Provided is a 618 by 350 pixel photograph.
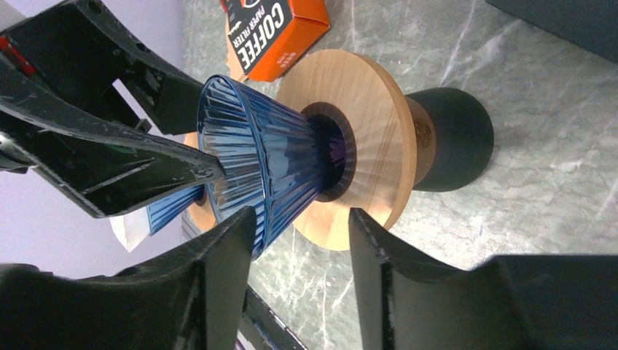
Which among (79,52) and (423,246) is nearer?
(79,52)

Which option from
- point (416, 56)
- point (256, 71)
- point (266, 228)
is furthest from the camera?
point (256, 71)

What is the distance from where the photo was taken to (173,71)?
0.21 m

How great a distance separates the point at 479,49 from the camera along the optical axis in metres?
0.25

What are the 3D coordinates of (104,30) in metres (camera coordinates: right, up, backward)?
(-0.129, 0.087, -0.192)

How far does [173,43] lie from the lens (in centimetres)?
77.9

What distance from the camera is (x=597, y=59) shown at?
0.20 m

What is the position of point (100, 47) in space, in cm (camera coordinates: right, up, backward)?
(-13.5, 8.0, -19.7)

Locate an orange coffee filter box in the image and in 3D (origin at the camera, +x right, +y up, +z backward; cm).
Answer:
[273,33], at (-4.9, 16.8, -37.7)

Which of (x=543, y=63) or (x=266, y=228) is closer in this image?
(x=266, y=228)

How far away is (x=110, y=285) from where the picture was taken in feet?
0.14

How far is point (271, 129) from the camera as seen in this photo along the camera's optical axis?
0.456ft

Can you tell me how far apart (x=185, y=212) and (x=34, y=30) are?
787 mm

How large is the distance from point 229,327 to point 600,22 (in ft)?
0.80

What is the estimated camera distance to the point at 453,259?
28.6 cm

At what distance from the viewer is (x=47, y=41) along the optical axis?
175 mm

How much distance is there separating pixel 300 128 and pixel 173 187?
0.09 metres

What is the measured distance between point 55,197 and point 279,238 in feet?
1.87
